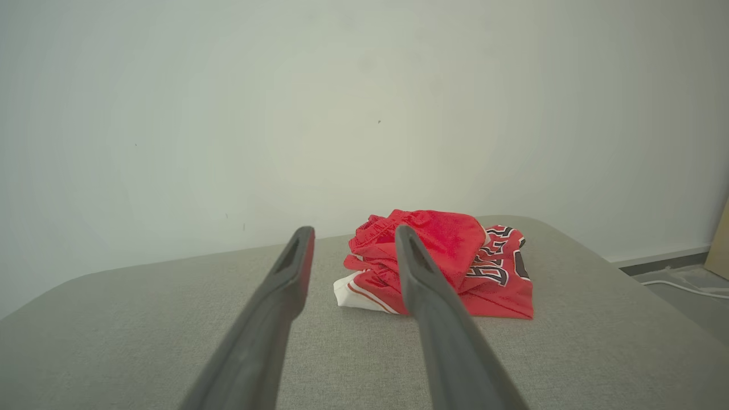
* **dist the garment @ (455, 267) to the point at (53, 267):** 1064 millimeters
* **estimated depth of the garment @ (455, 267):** 299 millimeters
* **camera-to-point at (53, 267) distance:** 741 millimeters
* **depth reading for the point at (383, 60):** 575 millimeters
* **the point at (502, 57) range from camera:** 566 millimeters
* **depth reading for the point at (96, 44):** 556 millimeters
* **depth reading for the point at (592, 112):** 592 millimeters
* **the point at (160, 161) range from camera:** 646 millimeters
